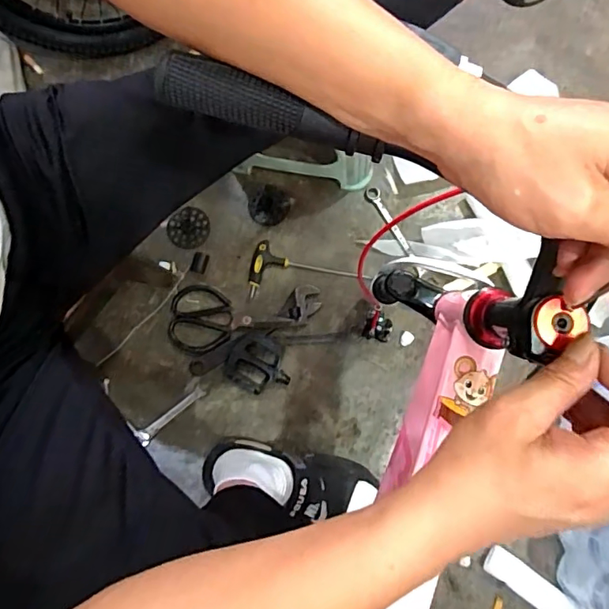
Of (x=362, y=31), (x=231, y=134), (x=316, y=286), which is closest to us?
(x=362, y=31)

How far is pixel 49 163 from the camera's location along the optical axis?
52.8cm

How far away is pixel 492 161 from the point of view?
0.22m

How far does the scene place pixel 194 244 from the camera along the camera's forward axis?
0.91m

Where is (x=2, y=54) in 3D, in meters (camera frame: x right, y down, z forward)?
(-0.560, -0.468, 0.912)

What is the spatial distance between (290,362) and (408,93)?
681mm

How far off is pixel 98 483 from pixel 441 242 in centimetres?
66.0

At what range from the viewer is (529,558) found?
2.675ft

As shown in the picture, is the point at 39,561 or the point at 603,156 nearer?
the point at 603,156

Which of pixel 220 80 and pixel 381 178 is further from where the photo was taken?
pixel 381 178

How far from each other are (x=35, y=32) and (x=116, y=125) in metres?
0.50

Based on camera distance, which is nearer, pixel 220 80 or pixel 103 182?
pixel 220 80

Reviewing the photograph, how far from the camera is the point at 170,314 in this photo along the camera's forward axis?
0.89 m

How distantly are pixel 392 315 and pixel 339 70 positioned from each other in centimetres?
66.1

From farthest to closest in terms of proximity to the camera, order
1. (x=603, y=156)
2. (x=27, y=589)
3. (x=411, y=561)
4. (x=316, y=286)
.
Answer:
1. (x=316, y=286)
2. (x=27, y=589)
3. (x=411, y=561)
4. (x=603, y=156)

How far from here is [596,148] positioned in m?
0.20

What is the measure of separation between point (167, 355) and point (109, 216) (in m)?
0.36

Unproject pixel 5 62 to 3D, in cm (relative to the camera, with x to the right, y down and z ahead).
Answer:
(-55.2, -45.1, 91.2)

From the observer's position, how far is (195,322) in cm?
88.3

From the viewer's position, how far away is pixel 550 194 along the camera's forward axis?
0.21 metres

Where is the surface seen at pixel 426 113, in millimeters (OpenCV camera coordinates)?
(58, -92, 230)

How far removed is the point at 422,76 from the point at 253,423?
722mm

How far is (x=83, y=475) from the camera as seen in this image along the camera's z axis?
0.41m
